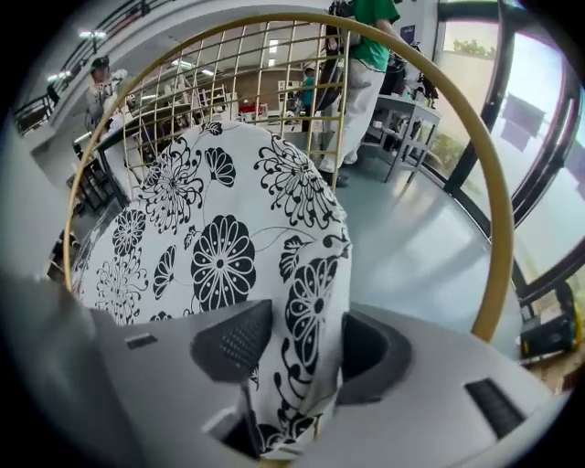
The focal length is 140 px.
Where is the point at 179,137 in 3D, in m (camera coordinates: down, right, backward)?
(-0.148, -0.180, -0.152)

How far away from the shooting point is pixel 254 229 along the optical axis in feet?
0.46

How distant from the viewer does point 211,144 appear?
0.15 m

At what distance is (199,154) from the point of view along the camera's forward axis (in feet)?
0.51

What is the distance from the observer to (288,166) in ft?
0.44

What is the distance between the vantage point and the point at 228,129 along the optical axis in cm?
14.0

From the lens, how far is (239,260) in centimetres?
14.2

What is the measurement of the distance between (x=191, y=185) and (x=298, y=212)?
0.533 ft

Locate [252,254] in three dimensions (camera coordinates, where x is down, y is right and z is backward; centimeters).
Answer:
(2.2, -4.4, -13.7)

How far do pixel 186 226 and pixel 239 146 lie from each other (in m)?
0.13

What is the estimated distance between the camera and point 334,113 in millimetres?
2232

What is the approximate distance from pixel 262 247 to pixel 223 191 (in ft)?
0.29

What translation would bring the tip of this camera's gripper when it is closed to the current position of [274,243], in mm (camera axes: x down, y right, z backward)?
(-43, -13, -25)

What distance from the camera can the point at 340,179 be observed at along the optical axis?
3.570 feet

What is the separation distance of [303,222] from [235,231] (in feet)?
0.26

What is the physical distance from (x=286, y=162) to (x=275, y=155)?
1.6cm

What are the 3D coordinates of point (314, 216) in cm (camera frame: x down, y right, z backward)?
(-1.4, 1.7, -11.9)

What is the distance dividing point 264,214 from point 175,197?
157 millimetres

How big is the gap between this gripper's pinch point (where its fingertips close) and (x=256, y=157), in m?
0.15

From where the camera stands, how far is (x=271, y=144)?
0.14 m
